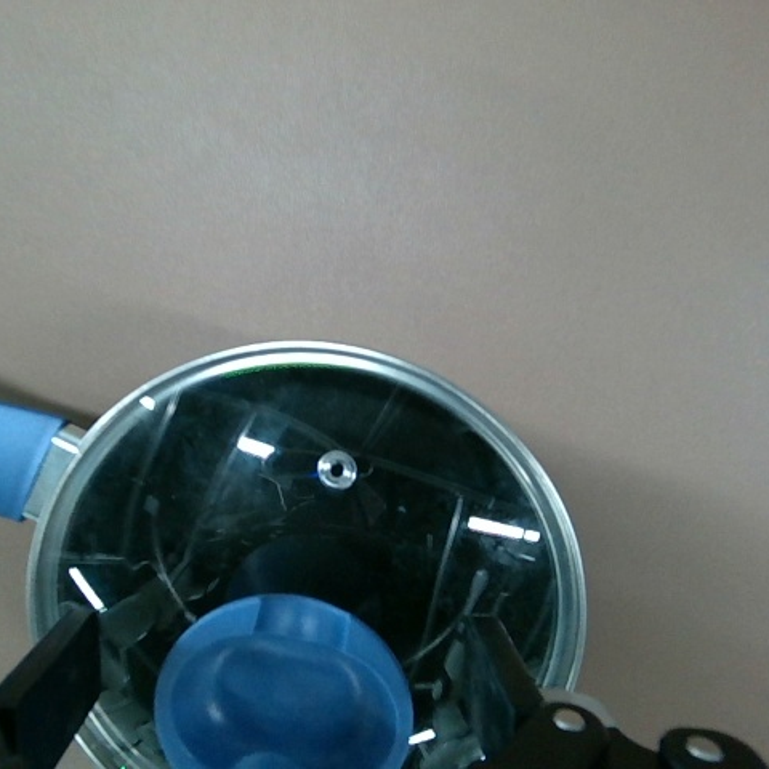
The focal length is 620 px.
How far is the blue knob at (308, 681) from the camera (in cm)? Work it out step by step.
Real span: about 5.8 cm
Edges: (157, 681), (406, 681)
Apparent span = 406 - 157 = 249 px
Distance from the camera = focal length * real span / apparent span = 620 * 5.8 / 249 = 14.4 cm
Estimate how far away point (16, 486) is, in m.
0.20
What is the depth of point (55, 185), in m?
0.27
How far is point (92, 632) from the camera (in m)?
0.15
